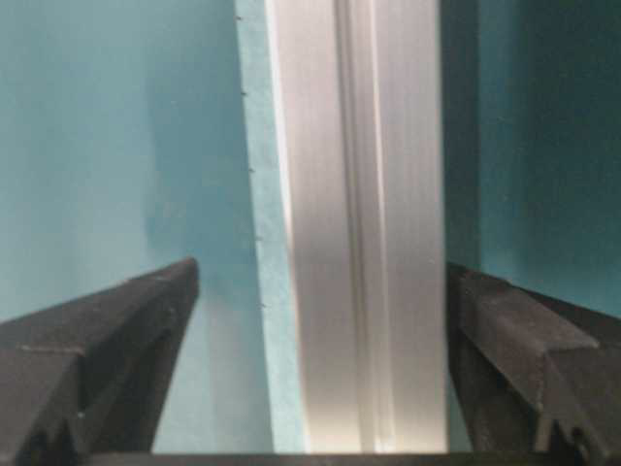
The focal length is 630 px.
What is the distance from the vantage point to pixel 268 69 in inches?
6.49

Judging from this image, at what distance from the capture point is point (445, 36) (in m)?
0.16

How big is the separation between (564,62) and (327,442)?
112 mm

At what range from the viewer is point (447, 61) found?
16.3 cm

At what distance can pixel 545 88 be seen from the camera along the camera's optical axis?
16.4 centimetres

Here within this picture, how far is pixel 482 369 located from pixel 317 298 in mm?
45

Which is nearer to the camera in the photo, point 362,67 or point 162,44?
point 362,67

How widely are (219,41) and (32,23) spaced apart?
1.91 inches

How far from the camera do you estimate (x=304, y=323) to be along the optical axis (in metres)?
0.11

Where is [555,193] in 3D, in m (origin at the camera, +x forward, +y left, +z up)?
(0.171, -0.068, 0.013)

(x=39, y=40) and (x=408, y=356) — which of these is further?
(x=39, y=40)

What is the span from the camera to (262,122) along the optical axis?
168 mm

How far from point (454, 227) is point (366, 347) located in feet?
0.24

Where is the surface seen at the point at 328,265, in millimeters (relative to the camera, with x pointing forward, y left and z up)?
(105, -4, -4)

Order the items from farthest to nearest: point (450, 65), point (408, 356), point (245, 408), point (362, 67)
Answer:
point (245, 408), point (450, 65), point (408, 356), point (362, 67)

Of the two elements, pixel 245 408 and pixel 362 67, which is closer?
pixel 362 67

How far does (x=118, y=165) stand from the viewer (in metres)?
0.17

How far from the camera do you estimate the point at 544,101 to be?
0.17 metres

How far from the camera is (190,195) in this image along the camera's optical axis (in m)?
0.17

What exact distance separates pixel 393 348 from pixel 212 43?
9.7 cm

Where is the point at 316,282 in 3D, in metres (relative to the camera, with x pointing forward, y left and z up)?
(0.106, -0.002, -0.007)

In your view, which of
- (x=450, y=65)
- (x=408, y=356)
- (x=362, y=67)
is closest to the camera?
(x=362, y=67)

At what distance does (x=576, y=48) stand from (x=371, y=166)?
0.09 metres
